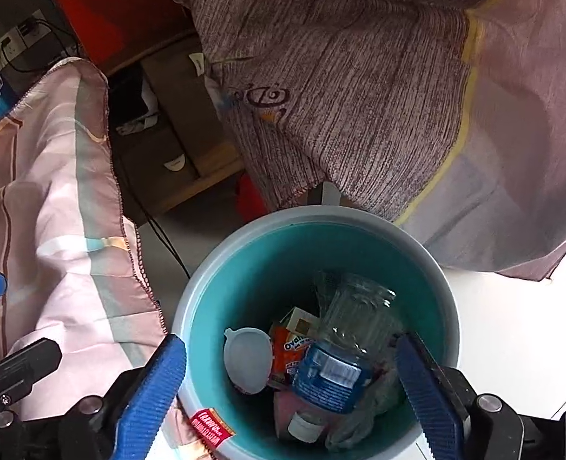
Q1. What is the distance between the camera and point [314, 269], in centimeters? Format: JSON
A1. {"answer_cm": 36.1}

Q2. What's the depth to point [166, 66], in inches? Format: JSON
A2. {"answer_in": 20.4}

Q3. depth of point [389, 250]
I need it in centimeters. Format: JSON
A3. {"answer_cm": 28.6}

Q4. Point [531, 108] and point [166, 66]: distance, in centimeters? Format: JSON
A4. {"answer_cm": 57.4}

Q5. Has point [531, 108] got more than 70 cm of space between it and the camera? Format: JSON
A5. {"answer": false}

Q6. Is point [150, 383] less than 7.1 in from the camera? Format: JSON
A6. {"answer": true}

